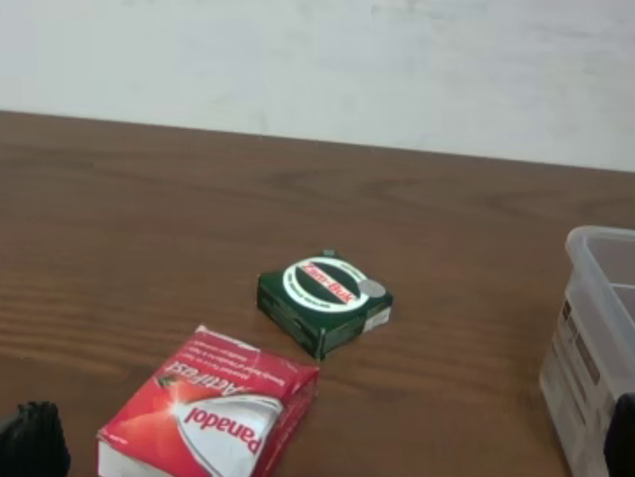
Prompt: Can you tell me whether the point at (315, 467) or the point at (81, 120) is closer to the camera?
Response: The point at (315, 467)

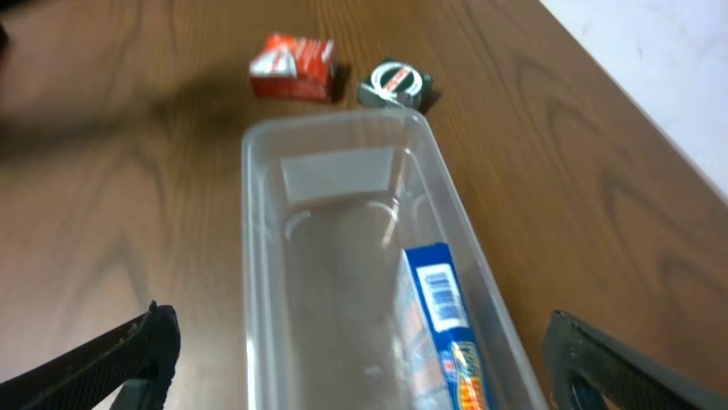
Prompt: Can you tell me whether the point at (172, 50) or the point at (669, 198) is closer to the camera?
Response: The point at (669, 198)

